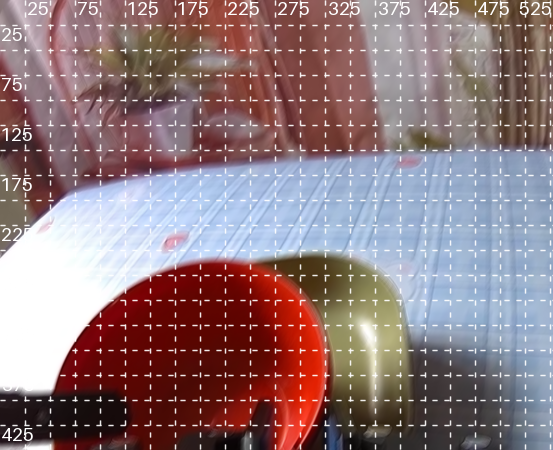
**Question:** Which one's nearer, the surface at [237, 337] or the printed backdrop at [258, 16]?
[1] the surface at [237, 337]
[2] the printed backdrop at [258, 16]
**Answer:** 1

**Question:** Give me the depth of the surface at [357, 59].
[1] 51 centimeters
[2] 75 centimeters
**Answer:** 1

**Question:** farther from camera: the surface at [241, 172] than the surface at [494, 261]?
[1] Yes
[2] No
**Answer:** 1

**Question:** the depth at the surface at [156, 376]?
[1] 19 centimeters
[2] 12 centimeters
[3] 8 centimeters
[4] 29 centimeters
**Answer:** 1

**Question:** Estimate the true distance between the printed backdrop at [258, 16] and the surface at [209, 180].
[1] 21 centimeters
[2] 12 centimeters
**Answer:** 1

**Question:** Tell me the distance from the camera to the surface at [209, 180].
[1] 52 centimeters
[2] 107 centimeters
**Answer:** 1

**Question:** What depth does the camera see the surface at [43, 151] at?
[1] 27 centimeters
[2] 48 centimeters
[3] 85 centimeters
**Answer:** 3

